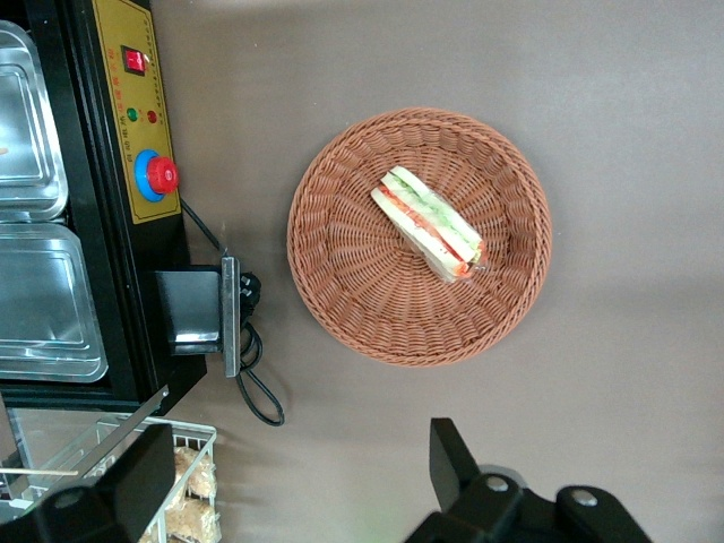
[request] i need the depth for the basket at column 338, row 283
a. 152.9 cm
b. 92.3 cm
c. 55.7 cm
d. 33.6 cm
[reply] c
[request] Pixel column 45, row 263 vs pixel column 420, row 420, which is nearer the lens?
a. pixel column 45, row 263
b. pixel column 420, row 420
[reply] a
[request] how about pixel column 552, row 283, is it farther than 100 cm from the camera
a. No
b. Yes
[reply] a
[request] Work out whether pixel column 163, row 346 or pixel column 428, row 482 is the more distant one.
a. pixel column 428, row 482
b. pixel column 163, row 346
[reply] a
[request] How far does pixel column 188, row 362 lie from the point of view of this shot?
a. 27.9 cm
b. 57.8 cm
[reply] b
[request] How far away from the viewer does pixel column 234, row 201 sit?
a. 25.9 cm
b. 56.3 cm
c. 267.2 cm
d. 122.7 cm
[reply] b
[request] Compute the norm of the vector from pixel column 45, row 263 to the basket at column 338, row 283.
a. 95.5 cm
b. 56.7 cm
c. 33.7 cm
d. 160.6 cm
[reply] c
